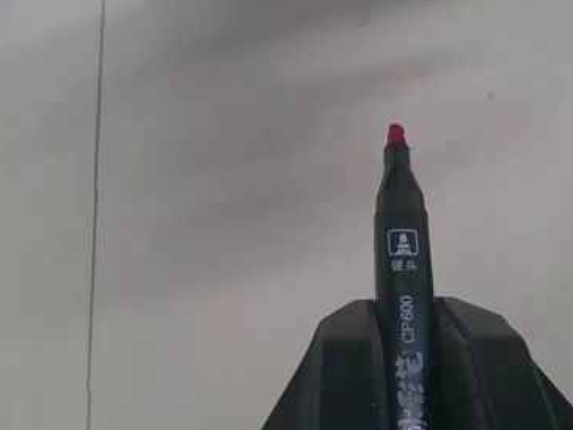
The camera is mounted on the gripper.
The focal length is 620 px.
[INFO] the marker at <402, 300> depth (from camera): 8.6 centimetres
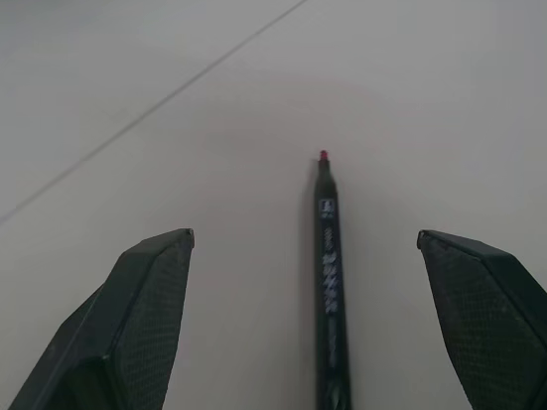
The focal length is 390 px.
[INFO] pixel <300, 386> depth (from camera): 13.4 centimetres
